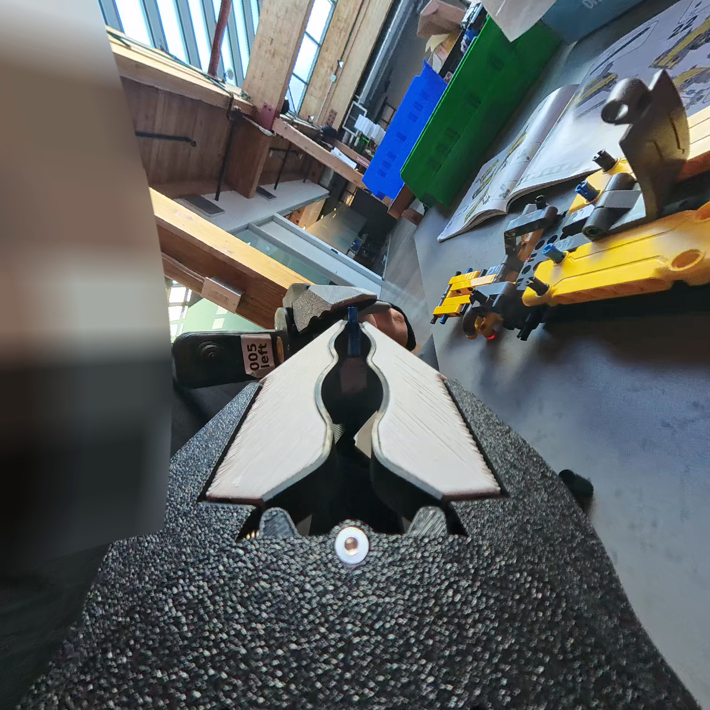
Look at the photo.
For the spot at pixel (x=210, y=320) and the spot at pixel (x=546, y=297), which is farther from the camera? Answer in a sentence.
The spot at pixel (x=210, y=320) is the more distant one.
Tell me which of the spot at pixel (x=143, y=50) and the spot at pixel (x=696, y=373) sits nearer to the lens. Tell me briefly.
The spot at pixel (x=696, y=373), it seems.
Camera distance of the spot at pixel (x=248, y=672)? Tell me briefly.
Looks like 39 mm.
